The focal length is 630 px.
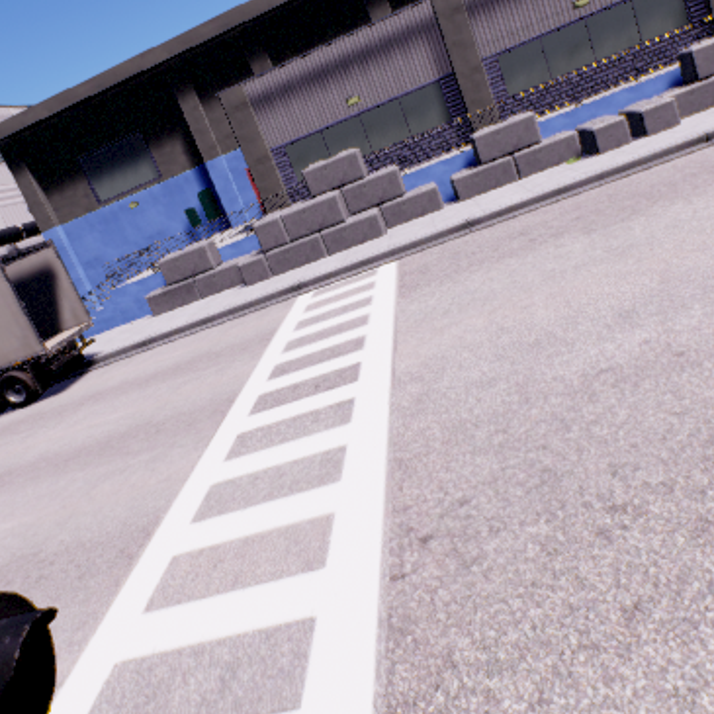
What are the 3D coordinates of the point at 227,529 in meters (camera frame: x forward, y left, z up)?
(6.82, 1.41, -1.84)

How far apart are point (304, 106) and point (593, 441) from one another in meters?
19.3

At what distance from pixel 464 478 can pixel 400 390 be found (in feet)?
8.68

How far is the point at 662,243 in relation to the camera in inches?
401

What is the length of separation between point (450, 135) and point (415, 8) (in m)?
4.57

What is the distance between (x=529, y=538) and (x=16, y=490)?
30.5ft

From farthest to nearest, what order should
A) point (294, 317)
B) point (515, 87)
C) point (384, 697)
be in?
1. point (515, 87)
2. point (294, 317)
3. point (384, 697)

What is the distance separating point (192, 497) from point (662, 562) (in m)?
5.39

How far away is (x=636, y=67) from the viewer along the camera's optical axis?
68.8 ft

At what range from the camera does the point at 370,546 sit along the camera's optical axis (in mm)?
5631

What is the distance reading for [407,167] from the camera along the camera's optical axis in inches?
832

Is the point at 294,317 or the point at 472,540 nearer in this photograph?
the point at 472,540

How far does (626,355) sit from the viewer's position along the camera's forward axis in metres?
7.18

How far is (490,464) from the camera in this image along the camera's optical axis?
615 cm

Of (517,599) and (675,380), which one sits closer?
(517,599)

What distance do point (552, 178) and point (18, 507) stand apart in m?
15.5

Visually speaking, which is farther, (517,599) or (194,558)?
(194,558)

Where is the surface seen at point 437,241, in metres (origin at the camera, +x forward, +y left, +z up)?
(16.76, -2.11, 3.13)

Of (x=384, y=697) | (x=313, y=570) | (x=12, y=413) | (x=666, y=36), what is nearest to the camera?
(x=384, y=697)

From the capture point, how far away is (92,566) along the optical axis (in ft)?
23.5

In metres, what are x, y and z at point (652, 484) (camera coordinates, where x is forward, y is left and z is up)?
(5.08, -2.28, -0.97)

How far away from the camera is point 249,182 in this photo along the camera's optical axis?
3096 cm

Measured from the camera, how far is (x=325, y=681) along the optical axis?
14.5 ft
